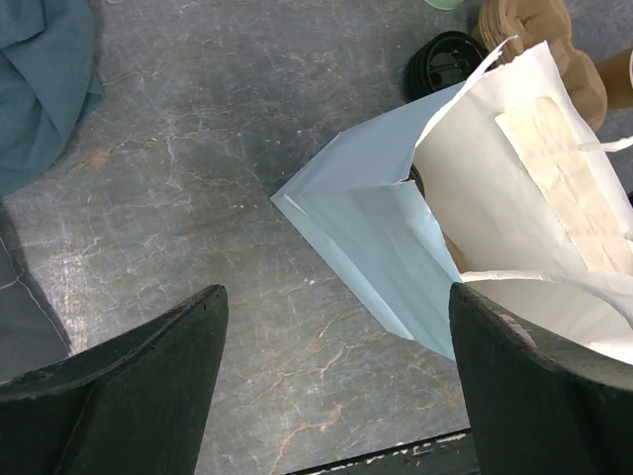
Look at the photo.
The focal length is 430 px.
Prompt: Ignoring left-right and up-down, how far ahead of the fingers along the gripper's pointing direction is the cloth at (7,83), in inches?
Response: 8.5 in.

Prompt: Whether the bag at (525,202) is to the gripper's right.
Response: Yes.

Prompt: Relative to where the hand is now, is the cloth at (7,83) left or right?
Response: Left.

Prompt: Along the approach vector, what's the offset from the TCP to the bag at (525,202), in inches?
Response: 5.7 in.

